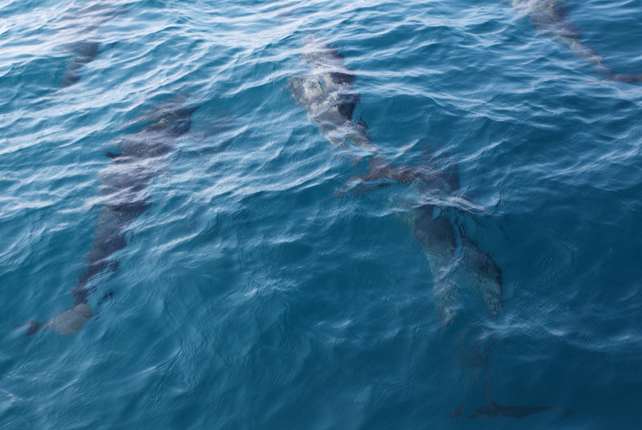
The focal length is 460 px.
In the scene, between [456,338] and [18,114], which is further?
[18,114]

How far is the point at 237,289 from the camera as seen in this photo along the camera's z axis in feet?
18.3

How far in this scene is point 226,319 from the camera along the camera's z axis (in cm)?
525

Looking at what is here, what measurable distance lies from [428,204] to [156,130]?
5085 mm

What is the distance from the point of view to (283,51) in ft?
34.7

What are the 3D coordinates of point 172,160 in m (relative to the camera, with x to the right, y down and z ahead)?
(-2.44, -0.89, 7.61)

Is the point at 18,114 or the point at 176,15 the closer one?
the point at 18,114

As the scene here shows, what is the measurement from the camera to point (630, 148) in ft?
22.1

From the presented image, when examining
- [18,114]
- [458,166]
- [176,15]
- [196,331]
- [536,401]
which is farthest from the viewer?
[176,15]

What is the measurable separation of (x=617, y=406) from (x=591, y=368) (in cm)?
39

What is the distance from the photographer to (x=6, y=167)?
7.86 meters

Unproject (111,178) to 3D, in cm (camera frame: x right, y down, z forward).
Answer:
(-336, -58, 740)

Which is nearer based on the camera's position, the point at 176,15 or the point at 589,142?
the point at 589,142

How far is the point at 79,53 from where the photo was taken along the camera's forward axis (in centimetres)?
1119

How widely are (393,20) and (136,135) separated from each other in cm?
693

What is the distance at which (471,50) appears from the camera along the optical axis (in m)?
9.80

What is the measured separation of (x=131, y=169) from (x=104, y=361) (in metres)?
3.53

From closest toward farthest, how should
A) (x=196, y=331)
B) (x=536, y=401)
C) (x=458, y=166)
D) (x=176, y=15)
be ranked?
(x=536, y=401) → (x=196, y=331) → (x=458, y=166) → (x=176, y=15)

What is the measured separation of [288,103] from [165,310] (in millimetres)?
4705

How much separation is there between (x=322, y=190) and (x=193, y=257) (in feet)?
6.77

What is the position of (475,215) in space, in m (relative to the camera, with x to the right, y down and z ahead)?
(2.02, 0.01, 6.06)

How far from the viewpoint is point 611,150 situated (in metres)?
6.78

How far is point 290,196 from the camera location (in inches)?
265
